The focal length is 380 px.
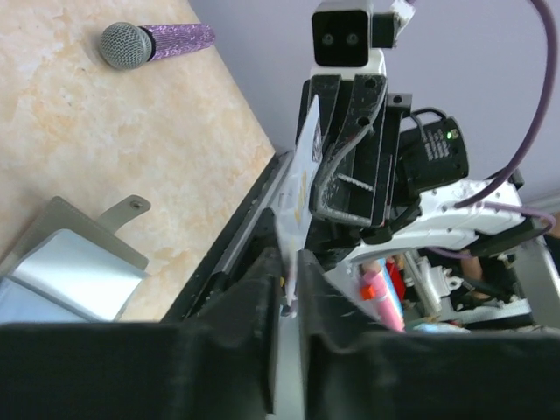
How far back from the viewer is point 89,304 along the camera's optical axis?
313mm

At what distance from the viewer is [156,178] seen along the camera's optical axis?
17.53 inches

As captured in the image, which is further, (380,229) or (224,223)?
(224,223)

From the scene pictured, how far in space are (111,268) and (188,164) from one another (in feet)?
0.71

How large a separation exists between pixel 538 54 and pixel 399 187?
0.45 meters

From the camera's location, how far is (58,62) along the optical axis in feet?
1.24

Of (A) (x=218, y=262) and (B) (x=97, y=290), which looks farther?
(A) (x=218, y=262)

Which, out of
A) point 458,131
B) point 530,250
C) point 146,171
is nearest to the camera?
point 458,131

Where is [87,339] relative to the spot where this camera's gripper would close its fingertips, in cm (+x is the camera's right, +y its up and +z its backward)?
(-1.9, 0.8, 11.6)

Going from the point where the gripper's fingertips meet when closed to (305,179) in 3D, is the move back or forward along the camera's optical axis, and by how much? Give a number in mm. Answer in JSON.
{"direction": "forward", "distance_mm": 24}

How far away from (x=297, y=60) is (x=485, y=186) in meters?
0.40

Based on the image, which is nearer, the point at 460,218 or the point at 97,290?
the point at 97,290

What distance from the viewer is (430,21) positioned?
60.5cm

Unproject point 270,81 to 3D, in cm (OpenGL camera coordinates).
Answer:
(-1.7, 24.4, -72.2)

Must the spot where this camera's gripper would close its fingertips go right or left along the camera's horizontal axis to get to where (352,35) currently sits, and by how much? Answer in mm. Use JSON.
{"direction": "right", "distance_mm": 49}

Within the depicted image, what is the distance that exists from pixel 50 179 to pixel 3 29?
0.471 feet

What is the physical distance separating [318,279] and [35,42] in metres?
0.40

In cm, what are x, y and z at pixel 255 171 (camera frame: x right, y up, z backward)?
(-4.3, 6.7, -65.5)

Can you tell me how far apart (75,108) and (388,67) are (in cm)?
50.4

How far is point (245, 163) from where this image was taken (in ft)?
2.08

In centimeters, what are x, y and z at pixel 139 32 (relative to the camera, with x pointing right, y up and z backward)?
(-15.7, 19.8, -42.3)

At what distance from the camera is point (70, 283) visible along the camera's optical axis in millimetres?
300

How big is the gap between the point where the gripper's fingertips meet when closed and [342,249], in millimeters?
339

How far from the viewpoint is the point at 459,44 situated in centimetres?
61.2

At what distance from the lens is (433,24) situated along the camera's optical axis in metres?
0.61

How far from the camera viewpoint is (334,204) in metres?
0.21

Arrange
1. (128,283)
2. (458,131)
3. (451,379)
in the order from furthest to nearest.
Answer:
(128,283) > (458,131) > (451,379)
